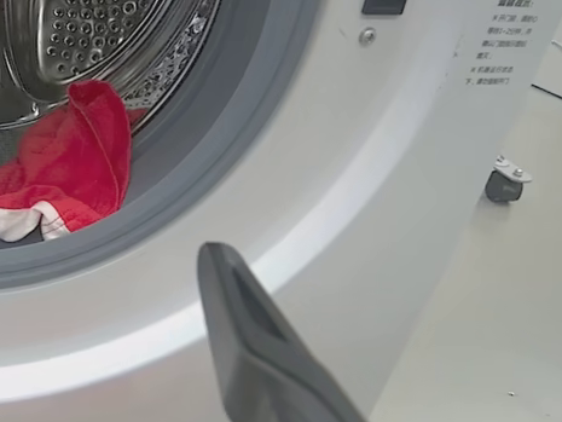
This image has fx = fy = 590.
> Which of the spot at [380, 45] and the spot at [351, 369] is at the front, depth-wise?
The spot at [380, 45]
> Depth to the spot at [65, 316], please.
34.4 centimetres
> Where along the depth axis is the spot at [300, 12], counting from the camera?
29.6 centimetres
> What is the depth value of the spot at [69, 253]?
32.2 centimetres
> Estimate the real-world distance between the spot at [380, 45] and the spot at [65, 316].
23.0 centimetres
